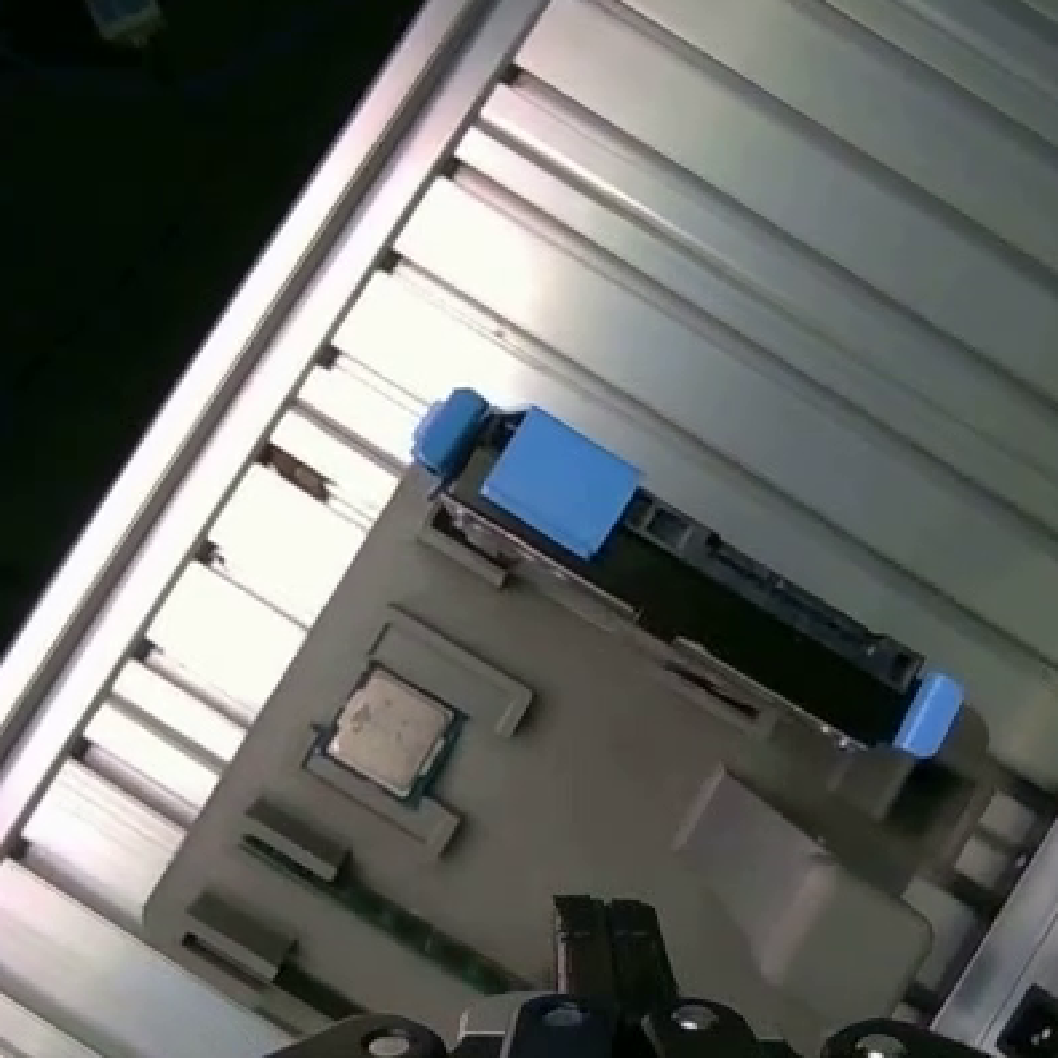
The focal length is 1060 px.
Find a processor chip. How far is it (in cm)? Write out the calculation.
Pixel: (394, 725)
Opposite edges: (345, 708), (437, 759)
Apparent size = sqrt((437 - 345)^2 + (759 - 708)^2) = 105 px
Physical size: about 3.4 cm
Depth = focal length * physical size / apparent size = 1060 * 3.4 / 105 = 34.3 cm
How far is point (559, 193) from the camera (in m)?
0.372
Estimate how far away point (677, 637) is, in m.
0.211
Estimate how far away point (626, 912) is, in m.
0.144
